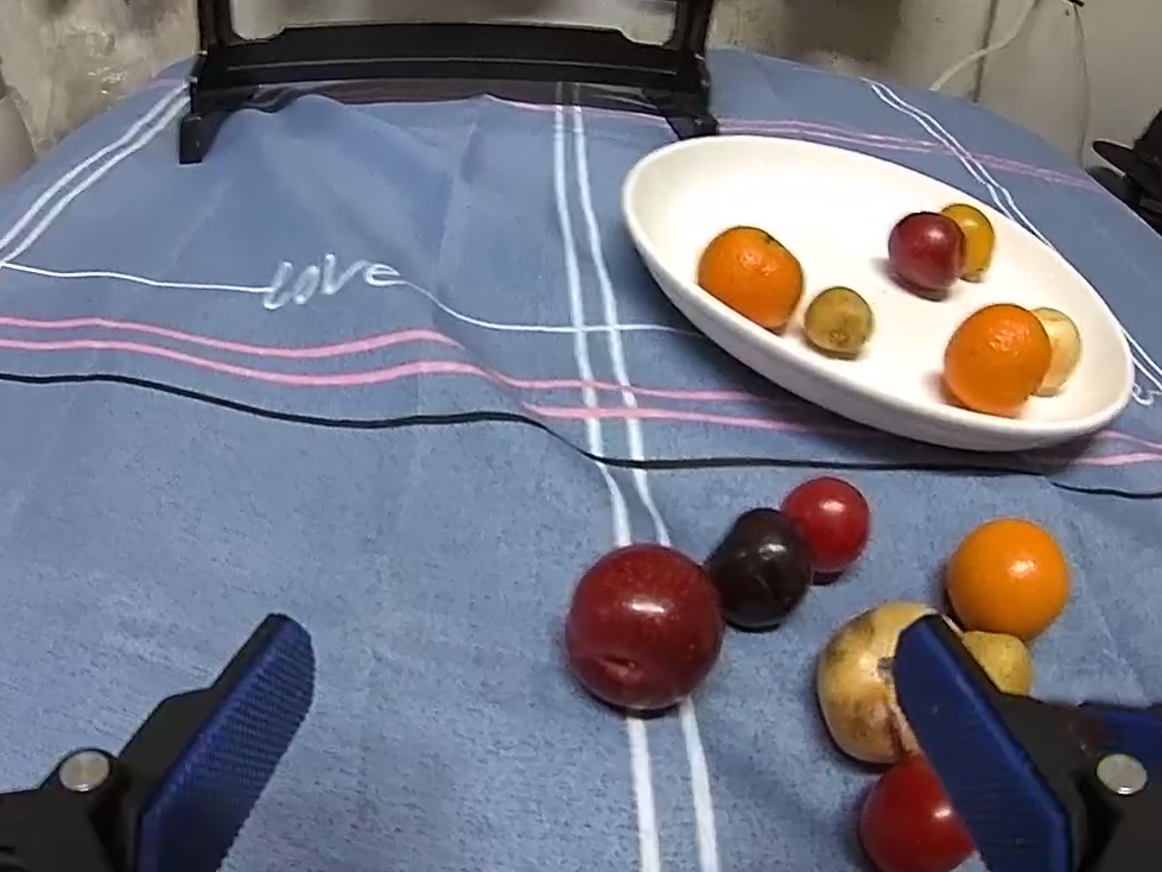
In the photo, compared with the orange at column 1008, row 580, is the white oval dish at column 721, row 182 down or up?
a. up
b. down
a. up
Camera directions only: what left/right, up/down and forward/back move takes the large red plum at column 643, row 627 to the white oval dish at column 721, row 182?
a. left: 55mm; down: 171mm; forward: 221mm
b. right: 55mm; up: 171mm; forward: 221mm
c. left: 55mm; up: 171mm; forward: 221mm
d. right: 55mm; down: 171mm; forward: 221mm
b. right: 55mm; up: 171mm; forward: 221mm
Express, in the camera's frame, the shift needed to bring the red tomato at column 827, row 523 to the location of the large red plum at column 643, row 627: left/right, up/down, forward/back.
a. right: 54mm; down: 16mm; back: 42mm
b. left: 54mm; down: 16mm; back: 42mm
b. left: 54mm; down: 16mm; back: 42mm
Left or right: which way does the orange at column 1008, row 580 travel to reach the large red plum at column 643, row 627 in this shot?
a. right
b. left
b. left
Does the large red plum at column 643, row 627 have a width smaller than 18mm?
a. Yes
b. No
b. No
Compared with the dark plum at column 762, row 568, is the orange at column 1008, row 580 further right or left in the photo?
a. left
b. right
b. right
Does the white oval dish at column 721, row 182 have to move farther from or closer to the camera to get to the dark plum at column 762, row 568?
a. closer
b. farther
a. closer
